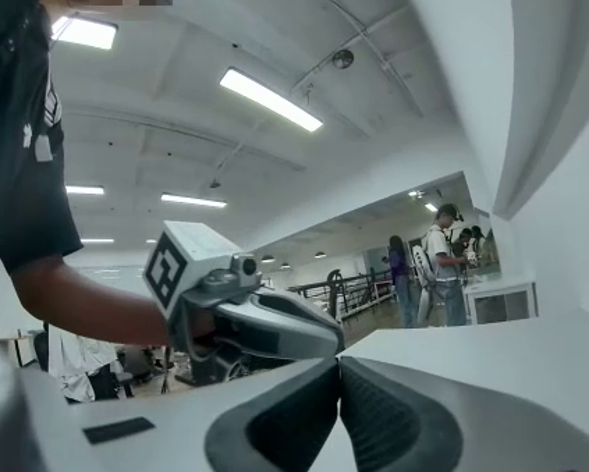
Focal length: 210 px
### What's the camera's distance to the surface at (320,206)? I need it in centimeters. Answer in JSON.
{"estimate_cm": 396.9}

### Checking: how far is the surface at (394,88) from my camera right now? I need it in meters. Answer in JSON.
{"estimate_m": 2.218}

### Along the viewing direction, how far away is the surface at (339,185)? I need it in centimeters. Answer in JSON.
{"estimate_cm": 366.1}

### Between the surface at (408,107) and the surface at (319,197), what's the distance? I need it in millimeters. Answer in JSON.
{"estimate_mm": 2172}

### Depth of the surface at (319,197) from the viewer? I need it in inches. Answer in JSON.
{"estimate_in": 157.7}

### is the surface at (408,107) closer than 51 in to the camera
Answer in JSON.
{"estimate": false}

